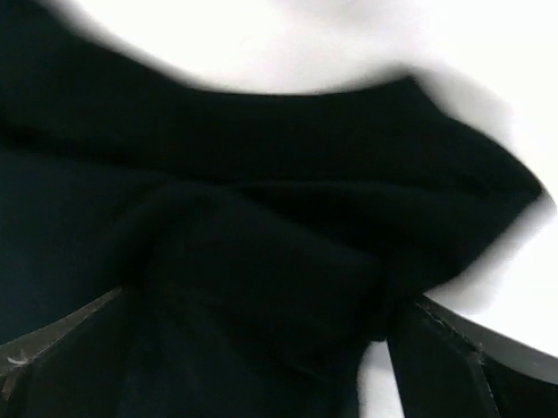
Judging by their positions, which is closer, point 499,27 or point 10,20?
point 499,27

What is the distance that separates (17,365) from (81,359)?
0.069 ft

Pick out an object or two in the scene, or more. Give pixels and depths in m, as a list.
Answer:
- shirt (258, 258): 0.155 m

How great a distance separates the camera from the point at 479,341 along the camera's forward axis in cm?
9.2

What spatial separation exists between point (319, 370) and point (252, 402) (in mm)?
28

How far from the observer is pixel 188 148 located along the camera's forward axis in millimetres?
163

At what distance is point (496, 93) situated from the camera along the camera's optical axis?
0.438 ft

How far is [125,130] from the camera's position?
0.550ft

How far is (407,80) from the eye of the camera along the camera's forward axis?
0.141 metres

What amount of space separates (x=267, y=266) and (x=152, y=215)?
0.155 feet

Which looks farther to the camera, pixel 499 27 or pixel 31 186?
pixel 31 186

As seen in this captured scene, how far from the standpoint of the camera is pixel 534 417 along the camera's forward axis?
6.6 centimetres

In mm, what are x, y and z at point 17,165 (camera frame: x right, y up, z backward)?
(-108, 18, -179)

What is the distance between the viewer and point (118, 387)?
12.4cm

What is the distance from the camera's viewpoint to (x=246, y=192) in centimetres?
15.8

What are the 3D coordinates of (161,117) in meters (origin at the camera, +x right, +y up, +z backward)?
(-0.044, 0.034, -0.165)

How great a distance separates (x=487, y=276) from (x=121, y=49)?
15.6 cm
